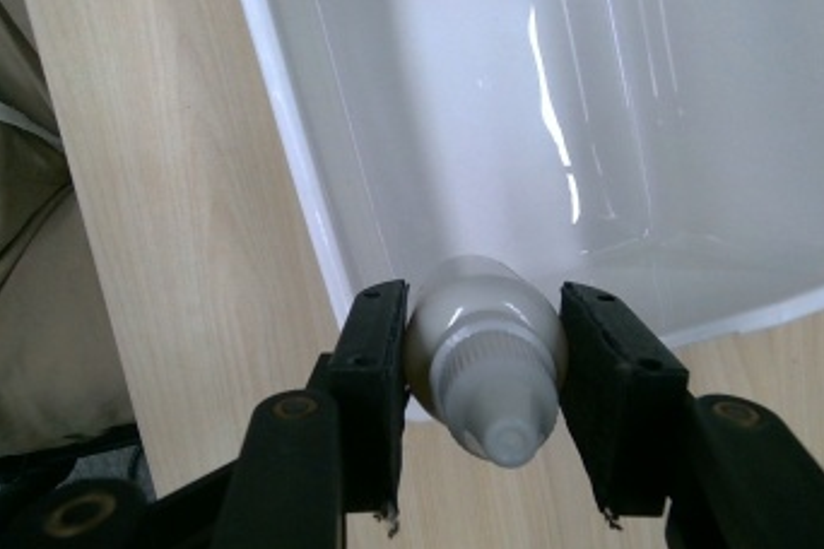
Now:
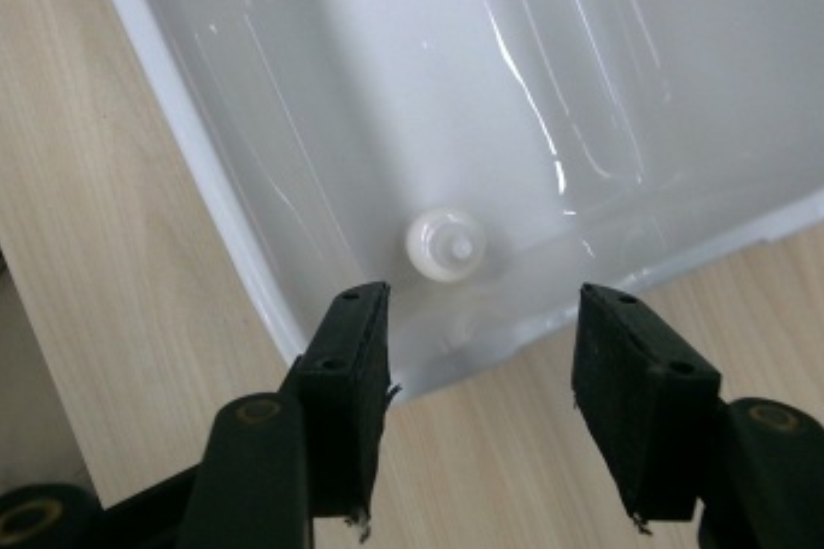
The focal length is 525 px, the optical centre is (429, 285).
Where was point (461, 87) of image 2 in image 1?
[506, 126]
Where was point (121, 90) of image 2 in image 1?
[205, 85]
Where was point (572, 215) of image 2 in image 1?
[584, 254]
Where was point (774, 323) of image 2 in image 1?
[739, 368]
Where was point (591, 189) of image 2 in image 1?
[601, 225]
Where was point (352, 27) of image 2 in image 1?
[419, 58]
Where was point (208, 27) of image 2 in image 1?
[290, 40]
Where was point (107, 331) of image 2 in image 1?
[165, 296]
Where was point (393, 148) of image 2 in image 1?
[439, 172]
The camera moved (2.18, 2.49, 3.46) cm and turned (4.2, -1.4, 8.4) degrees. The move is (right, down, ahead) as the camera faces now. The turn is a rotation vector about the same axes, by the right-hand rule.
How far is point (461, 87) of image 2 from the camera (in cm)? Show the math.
In image 1: (506, 126)
Lens distortion: small
With the camera's turn undone = (506, 126) rotated by (-4.2, 1.4, -8.4) degrees = (497, 156)
Parallax in y = 156 - 87 = 69 px
Pixels from centre = 156 - 285 = -129 px
Depth = (focal length * move down - pixels from centre * move ahead) / parallax = (525 * 2.49 - (-129) * 3.46) / 69 = (1307.25 - (-446.34)) / 69 = 1753.59 / 69 = 25.4 cm
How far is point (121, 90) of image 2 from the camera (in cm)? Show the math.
In image 1: (205, 85)
Lens distortion: small
With the camera's turn undone = (205, 85) rotated by (-4.2, 1.4, -8.4) degrees = (202, 162)
Parallax in x = 202 - 121 = 81 px
Pixels from centre = 202 - 429 = -227 px
Depth = (focal length * move right - pixels from centre * move ahead) / parallax = (525 * 2.18 - (-227) * 3.46) / 81 = (1144.5 - (-785.42)) / 81 = 1929.92 / 81 = 23.8 cm
